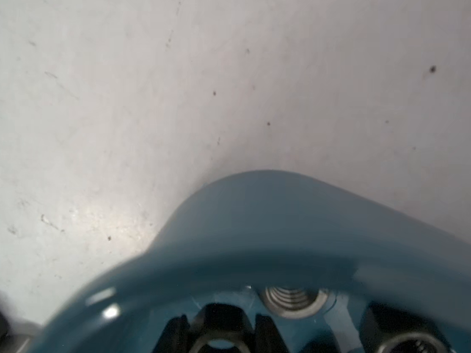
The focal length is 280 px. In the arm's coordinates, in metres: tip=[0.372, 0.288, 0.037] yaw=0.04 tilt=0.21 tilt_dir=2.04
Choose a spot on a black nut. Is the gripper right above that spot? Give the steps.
Black nut: pixel (220, 351)
Going straight down, the gripper lands at: (226, 332)
Offset right in the picture ~ -0.002 m
Offset up in the picture ~ -0.005 m
Picture right, in the arm's axes = (cos(yaw), sin(yaw)) = (cos(0.04), sin(0.04)) = (0.999, 0.040)
Picture up, in the arm's axes = (-sin(yaw), cos(yaw)) = (-0.040, 0.999)
Move = offset right * picture right + offset up * picture up = -0.002 * (0.999, 0.040) + (-0.005) * (-0.040, 0.999) = (-0.002, -0.005) m
Target = tip + move = (0.372, 0.288) + (-0.002, -0.005) = (0.370, 0.283) m
Length of the move = sqrt((-0.002)**2 + (-0.005)**2) = 0.005 m
Lined up (within 0.02 m)? 0.005 < 0.02, so yes
